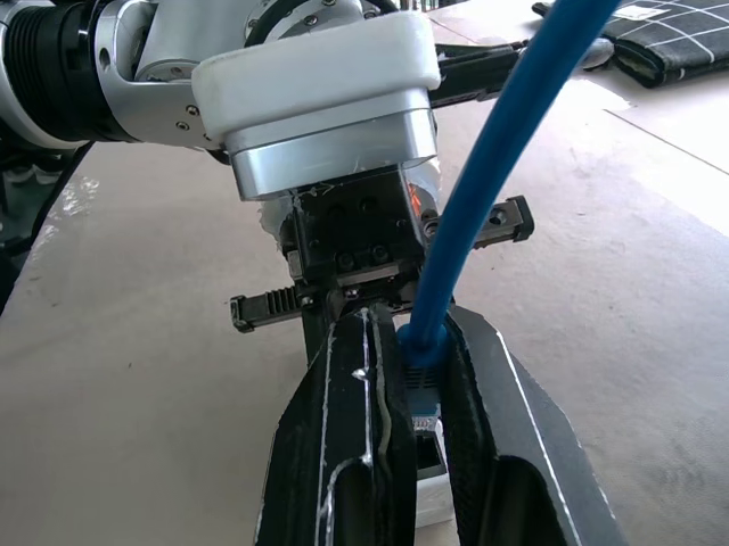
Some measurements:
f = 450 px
Q1. farther from camera: the surface at (278, 33) or the surface at (682, 242)?
[1] the surface at (682, 242)
[2] the surface at (278, 33)
A1. 1

Q2. Which is at less depth: the surface at (113, 77) or the surface at (187, 315)?
[1] the surface at (187, 315)
[2] the surface at (113, 77)
A2. 2

Q3. Could you check if the surface at (350, 90) is closer to the camera than 20 cm?
[1] No
[2] Yes
A3. 2

Q4. Now determine: the surface at (426, 283) or the surface at (674, 391), which is farther from the camera?
[1] the surface at (426, 283)
[2] the surface at (674, 391)
A4. 2

Q5. If you stretched a string from the surface at (278, 33) straight to the surface at (187, 315), how long would it be?
[1] 3.4 cm
[2] 6.9 cm
[3] 14.1 cm
[4] 28.9 cm
A5. 3

Q6. For the log: distance between the surface at (350, 90) and the surface at (426, 283)?
[1] 4.0 cm
[2] 40.1 cm
[3] 18.6 cm
[4] 8.6 cm
A6. 1

